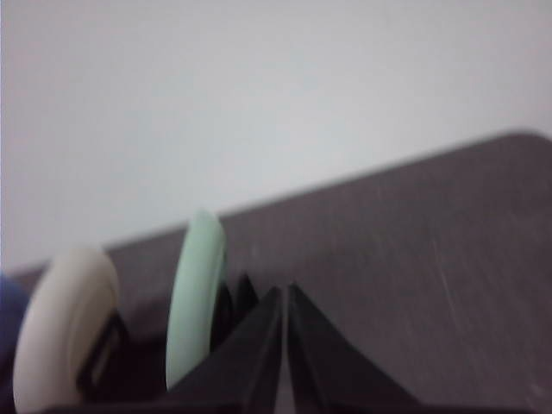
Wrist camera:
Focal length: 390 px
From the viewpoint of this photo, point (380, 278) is 510mm away.
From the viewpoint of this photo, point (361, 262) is 549mm away.
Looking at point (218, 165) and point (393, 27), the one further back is point (218, 165).
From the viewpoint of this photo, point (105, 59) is 672mm away.
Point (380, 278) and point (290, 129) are 351mm apart.
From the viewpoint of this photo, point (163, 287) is 646mm away.
